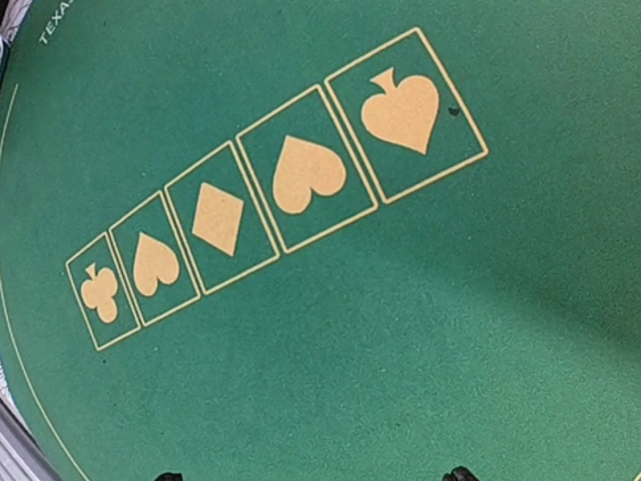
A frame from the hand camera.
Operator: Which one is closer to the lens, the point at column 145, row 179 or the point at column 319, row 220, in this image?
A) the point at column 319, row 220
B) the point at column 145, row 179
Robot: A) the point at column 319, row 220
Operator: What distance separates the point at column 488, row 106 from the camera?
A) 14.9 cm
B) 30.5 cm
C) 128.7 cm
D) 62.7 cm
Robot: A) 14.9 cm
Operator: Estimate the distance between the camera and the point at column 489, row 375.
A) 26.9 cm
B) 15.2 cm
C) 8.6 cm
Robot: B) 15.2 cm
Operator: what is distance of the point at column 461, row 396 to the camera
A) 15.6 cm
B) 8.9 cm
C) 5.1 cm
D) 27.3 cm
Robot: A) 15.6 cm
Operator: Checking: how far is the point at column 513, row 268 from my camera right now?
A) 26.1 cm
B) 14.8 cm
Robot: B) 14.8 cm
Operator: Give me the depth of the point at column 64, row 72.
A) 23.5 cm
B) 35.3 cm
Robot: A) 23.5 cm
